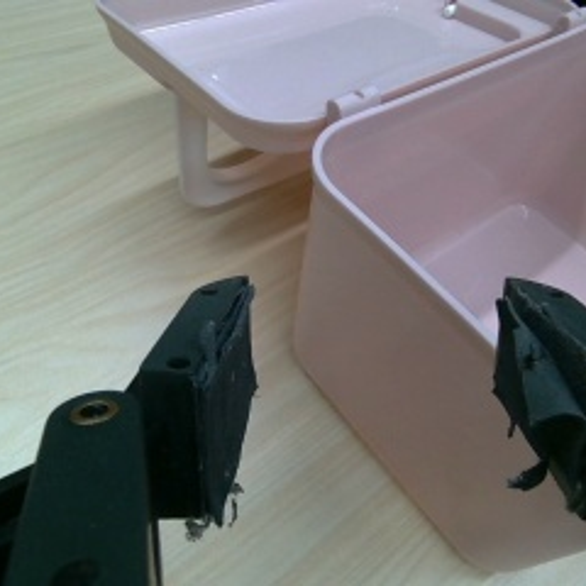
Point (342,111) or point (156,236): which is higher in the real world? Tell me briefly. It's point (342,111).
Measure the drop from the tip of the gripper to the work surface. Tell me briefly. I'd estimate 14.6 cm.
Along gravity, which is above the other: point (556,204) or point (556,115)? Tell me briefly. Point (556,115) is higher.
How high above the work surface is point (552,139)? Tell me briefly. Its height is 6.1 cm.
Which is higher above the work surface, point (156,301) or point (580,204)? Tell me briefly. It's point (580,204).
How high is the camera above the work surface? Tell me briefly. It's 24.0 cm up.
